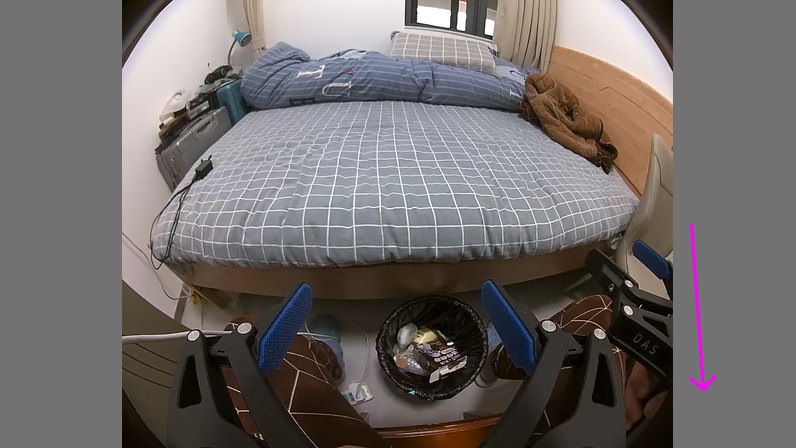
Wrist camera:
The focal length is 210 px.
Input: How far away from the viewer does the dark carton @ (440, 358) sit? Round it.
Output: The camera sees the dark carton @ (440, 358) at a depth of 48 centimeters.
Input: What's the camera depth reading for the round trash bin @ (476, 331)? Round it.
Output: The round trash bin @ (476, 331) lies at roughly 49 centimeters from the camera.
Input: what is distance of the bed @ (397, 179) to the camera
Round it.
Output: The bed @ (397, 179) appears at a camera distance of 45 centimeters.
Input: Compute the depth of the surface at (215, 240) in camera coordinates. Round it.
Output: The distance from the camera to the surface at (215, 240) is 34 centimeters.
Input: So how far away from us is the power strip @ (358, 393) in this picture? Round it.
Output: The power strip @ (358, 393) lies at roughly 53 centimeters from the camera.
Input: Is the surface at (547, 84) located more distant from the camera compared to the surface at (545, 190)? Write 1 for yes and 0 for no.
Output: 1
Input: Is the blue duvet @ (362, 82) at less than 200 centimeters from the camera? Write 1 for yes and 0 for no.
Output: 1
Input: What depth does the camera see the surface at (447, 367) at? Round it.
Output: Measured from the camera, the surface at (447, 367) is 45 centimeters away.
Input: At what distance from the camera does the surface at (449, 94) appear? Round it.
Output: The surface at (449, 94) lies at roughly 88 centimeters from the camera.
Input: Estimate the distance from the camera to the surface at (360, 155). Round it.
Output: In camera coordinates, the surface at (360, 155) has a depth of 52 centimeters.
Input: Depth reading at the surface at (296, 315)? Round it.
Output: From where the picture was taken, the surface at (296, 315) is about 9 centimeters away.
